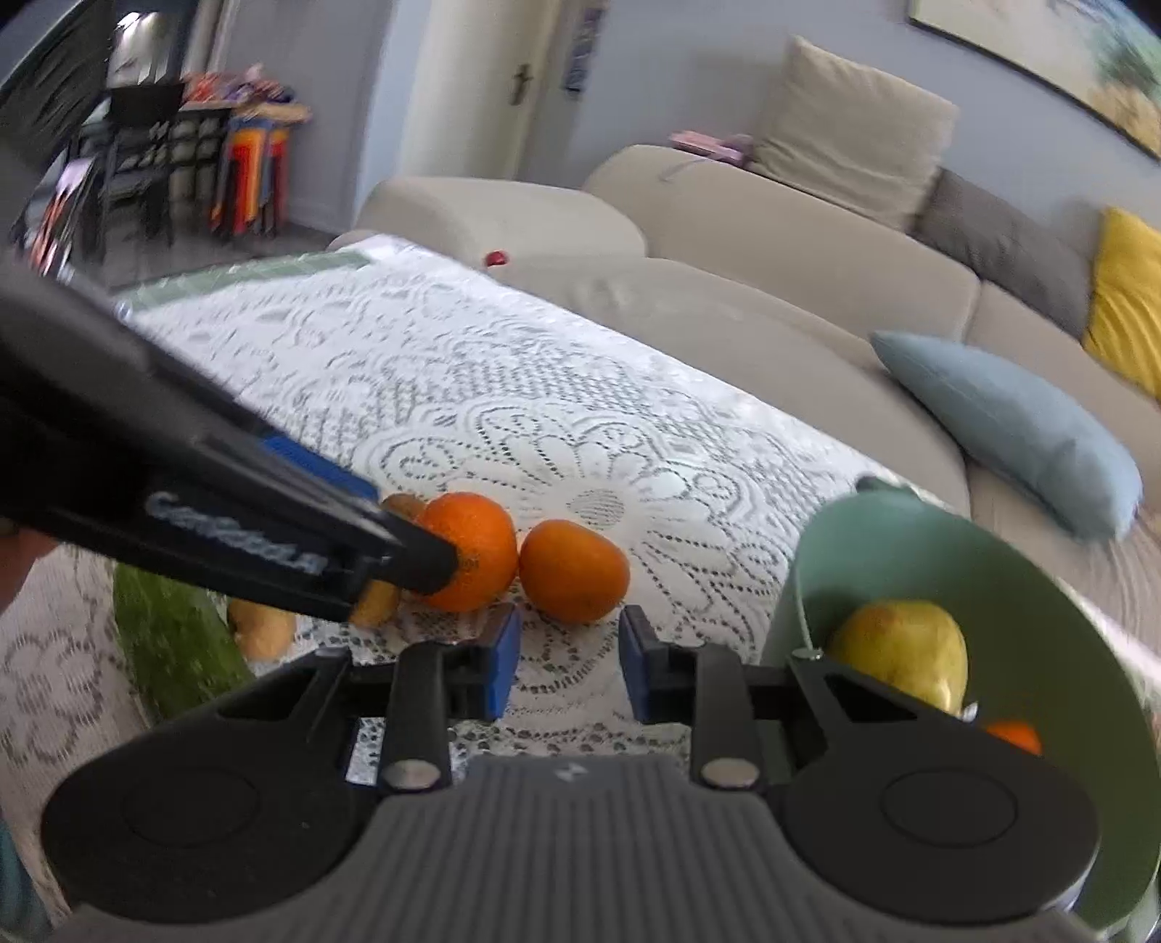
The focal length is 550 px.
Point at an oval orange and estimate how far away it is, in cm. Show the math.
Location: (574, 570)
Edge pixels: (555, 620), (588, 529)
Size in the image = sqrt((588 - 555)**2 + (620 - 529)**2) = 97 px
True size ~ 3.7 cm
Distance = focal length * true size / size in the image = 550 * 3.7 / 97 = 21.0 cm
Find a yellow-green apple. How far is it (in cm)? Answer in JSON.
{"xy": [900, 653], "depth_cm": 16.1}
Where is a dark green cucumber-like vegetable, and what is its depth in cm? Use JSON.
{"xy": [175, 646], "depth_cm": 12.0}
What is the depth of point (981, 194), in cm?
86.0
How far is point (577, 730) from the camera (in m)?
0.176
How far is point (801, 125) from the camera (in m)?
0.997
